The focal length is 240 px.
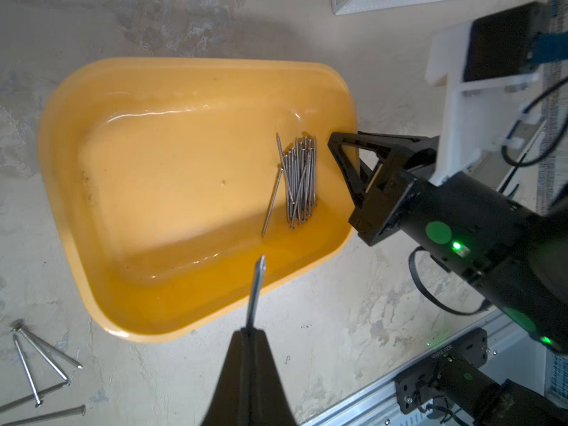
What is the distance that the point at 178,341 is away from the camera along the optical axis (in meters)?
0.265

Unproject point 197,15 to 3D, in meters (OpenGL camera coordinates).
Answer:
(-0.083, 0.179, -0.216)

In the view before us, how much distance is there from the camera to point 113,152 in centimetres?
18.9

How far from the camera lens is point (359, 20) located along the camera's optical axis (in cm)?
28.7

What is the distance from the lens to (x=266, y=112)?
258 mm

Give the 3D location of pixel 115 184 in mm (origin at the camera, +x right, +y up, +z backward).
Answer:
(-151, 24, -195)

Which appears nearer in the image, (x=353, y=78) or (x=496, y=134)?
(x=496, y=134)

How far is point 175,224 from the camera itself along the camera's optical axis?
0.754 ft

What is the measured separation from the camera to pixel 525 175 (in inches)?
18.57

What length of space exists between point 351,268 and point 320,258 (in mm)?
122

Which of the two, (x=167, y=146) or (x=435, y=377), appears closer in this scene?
(x=167, y=146)

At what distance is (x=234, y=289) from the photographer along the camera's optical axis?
0.671ft

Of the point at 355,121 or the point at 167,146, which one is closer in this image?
the point at 167,146

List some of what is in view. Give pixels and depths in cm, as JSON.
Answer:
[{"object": "storage box", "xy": [160, 177], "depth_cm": 21.5}]

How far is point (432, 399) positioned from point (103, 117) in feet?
2.029

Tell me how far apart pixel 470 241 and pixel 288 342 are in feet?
0.791

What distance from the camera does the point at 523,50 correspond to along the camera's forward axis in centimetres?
13.6

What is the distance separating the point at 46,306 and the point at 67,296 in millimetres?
20
